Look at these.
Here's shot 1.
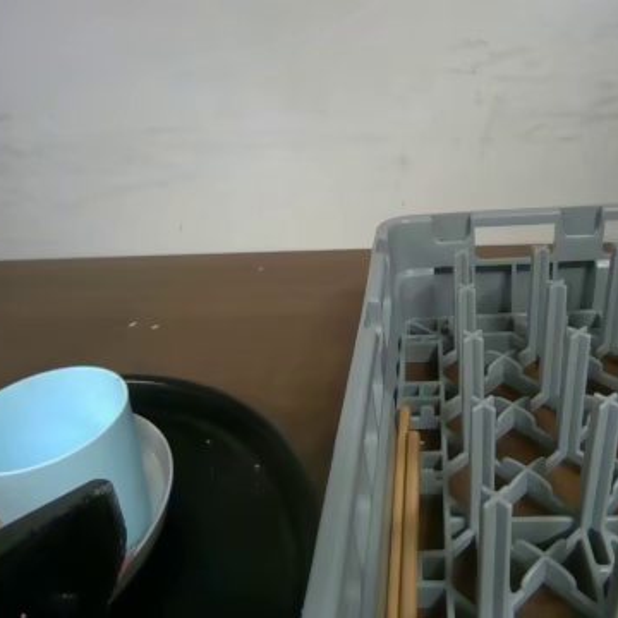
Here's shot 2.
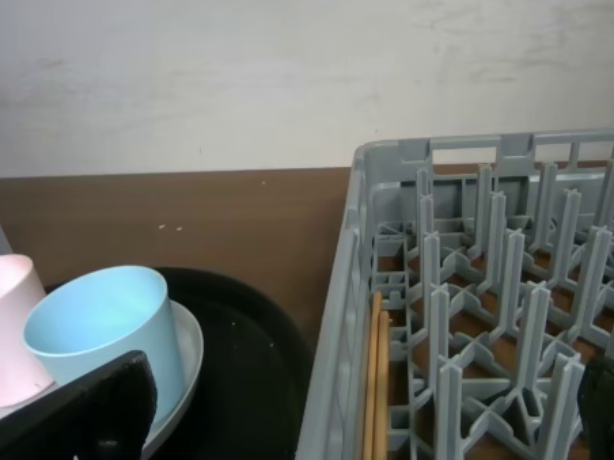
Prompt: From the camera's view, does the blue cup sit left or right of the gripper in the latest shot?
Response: Left.

